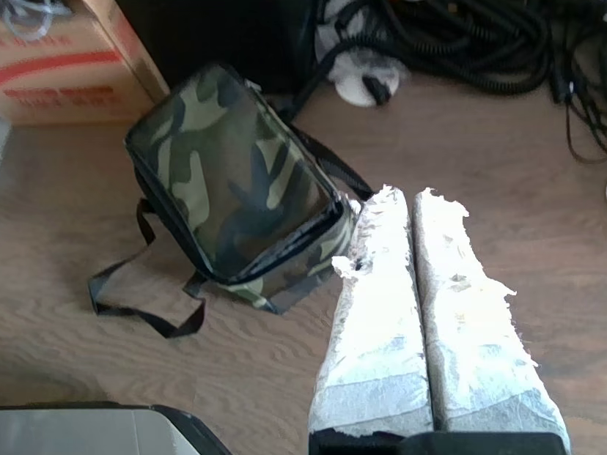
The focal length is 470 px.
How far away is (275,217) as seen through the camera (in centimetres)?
61.3

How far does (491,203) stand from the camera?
28.85 inches

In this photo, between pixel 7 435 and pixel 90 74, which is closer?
pixel 7 435

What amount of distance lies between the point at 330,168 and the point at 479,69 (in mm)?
330

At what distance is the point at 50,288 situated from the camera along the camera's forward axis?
81.7cm

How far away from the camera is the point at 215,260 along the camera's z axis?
0.61 metres

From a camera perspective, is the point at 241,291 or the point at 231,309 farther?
the point at 231,309

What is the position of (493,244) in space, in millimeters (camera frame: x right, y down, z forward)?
(294, 27, 704)

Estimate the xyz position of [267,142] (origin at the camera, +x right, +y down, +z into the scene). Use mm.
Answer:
(-46, -113, 652)

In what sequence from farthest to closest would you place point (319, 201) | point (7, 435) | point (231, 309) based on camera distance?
point (231, 309), point (319, 201), point (7, 435)

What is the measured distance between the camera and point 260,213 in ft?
2.04

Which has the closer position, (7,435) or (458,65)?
(7,435)

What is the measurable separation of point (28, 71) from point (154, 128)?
0.28 m

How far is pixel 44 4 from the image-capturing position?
71.5 centimetres

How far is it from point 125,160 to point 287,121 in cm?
30.0

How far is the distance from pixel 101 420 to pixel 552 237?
2.078 feet

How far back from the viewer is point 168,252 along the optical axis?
0.80 m

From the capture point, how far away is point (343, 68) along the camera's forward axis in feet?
2.86

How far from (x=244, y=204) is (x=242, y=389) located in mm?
268

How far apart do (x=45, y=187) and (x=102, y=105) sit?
0.586 ft

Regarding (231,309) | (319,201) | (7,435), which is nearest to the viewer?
(7,435)

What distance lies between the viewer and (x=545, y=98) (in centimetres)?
79.4

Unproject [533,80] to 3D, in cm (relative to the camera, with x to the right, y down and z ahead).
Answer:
(40.6, -26.0, 79.7)
